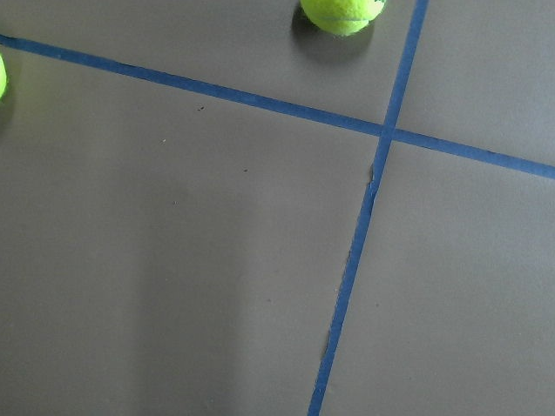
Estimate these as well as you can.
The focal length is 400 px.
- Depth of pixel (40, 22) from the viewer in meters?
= 0.343
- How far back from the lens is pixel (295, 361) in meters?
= 0.356
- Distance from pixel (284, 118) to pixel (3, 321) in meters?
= 0.309
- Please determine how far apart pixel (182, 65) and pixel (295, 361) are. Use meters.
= 0.275
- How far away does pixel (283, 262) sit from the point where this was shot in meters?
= 0.350
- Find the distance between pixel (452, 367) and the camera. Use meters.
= 0.353
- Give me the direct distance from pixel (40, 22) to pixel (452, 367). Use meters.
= 0.465
